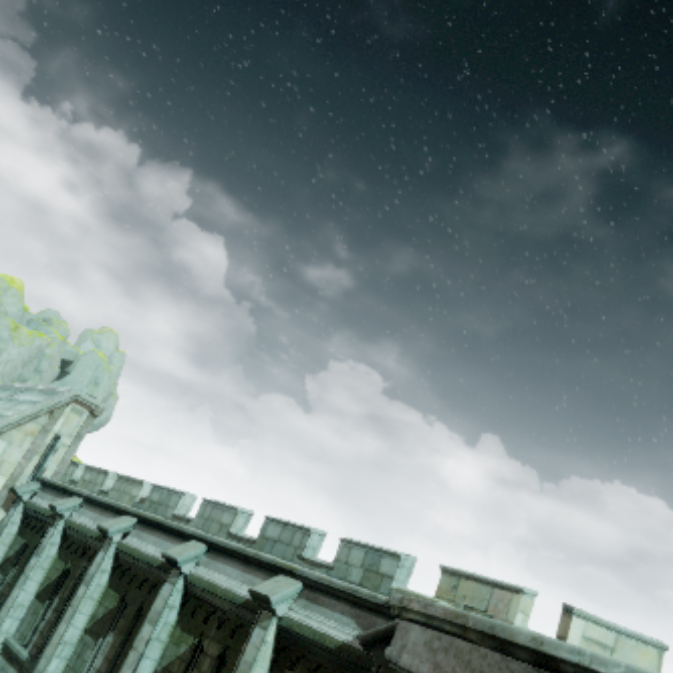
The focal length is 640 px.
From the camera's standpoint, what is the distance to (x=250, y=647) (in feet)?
41.7

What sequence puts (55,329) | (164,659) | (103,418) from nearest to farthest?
(164,659)
(55,329)
(103,418)

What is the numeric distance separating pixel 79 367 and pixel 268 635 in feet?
163

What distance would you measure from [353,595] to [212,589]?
4.09m

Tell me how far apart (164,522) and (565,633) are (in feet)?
33.9

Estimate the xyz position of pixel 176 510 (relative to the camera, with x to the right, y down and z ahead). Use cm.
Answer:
(-574, 657, 2448)

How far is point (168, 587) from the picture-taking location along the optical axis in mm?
15486

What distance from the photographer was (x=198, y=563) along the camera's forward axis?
51.6ft

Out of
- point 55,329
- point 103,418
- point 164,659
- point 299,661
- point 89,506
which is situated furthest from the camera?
point 103,418

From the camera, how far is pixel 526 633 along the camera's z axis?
6319 millimetres

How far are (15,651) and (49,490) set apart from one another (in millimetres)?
5846

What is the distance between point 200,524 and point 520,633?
59.3ft

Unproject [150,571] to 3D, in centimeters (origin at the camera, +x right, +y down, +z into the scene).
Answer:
(-461, 606, 1689)

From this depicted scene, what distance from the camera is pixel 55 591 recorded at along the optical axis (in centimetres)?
1980

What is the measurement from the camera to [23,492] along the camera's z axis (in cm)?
2373

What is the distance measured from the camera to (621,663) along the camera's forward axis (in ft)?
18.3

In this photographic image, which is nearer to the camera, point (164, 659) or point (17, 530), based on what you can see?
point (164, 659)

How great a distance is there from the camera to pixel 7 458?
955 inches

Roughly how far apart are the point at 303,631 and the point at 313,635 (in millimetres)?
292

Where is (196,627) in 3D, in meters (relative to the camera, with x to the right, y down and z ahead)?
(-3.02, 6.57, 14.69)

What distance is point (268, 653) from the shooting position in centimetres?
1261

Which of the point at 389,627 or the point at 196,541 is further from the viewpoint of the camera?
the point at 196,541

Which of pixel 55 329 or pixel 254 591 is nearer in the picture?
pixel 254 591
